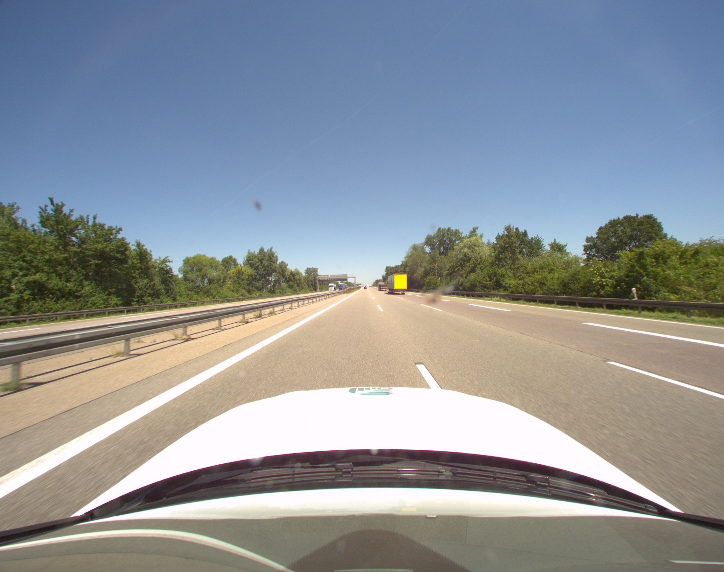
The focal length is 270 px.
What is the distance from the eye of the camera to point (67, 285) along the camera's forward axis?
973 inches

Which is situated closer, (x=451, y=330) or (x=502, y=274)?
(x=451, y=330)

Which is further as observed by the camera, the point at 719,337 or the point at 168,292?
the point at 168,292

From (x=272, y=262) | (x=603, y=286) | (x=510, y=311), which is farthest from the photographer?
(x=272, y=262)

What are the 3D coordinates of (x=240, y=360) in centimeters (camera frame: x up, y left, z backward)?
(-162, 270, -579)

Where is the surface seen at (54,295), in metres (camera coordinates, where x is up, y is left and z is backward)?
(-1.01, 27.46, -23.82)

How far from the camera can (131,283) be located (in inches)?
1251

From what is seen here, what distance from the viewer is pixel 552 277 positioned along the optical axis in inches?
906

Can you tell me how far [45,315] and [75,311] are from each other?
16.4 feet

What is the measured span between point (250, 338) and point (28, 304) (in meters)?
27.9

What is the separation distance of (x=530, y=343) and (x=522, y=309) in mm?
11521

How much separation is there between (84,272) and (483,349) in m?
36.2

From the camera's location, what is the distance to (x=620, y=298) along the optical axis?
46.5ft

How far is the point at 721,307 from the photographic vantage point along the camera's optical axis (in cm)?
1017

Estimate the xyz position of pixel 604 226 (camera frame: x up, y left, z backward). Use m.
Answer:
(15.99, -65.84, -75.09)

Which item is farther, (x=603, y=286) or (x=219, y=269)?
(x=219, y=269)

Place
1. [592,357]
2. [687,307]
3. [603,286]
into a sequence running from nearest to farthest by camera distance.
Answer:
[592,357] → [687,307] → [603,286]

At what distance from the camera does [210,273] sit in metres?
76.8

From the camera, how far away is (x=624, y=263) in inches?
667

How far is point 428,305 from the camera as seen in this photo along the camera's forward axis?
21038mm

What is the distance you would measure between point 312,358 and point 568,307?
58.9 feet

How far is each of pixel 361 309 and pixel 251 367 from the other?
45.3ft

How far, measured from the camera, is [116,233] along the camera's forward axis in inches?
1142
